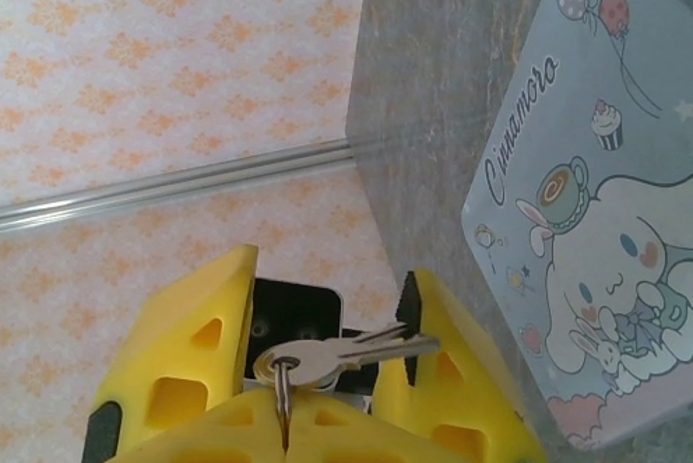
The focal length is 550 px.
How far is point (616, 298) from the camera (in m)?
0.187
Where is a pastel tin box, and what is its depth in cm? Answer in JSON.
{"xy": [597, 216], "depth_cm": 18.8}
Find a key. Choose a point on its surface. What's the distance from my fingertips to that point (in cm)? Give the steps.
Where the fingertips would meet: at (292, 417), depth ≈ 9.3 cm
Key: at (317, 362), depth ≈ 9.7 cm
Ahead = object depth - fingertip depth = 9.7 - 9.3 = 0.4 cm
Right of the fingertips ≈ 0.4 cm
Down from the fingertips ≈ -0.8 cm
Total distance = √(ahead² + right² + down²) = √(0.4² + 0.4² + (-0.8)²) = 1.0 cm
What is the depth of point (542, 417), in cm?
41.5
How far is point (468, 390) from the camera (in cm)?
9.9
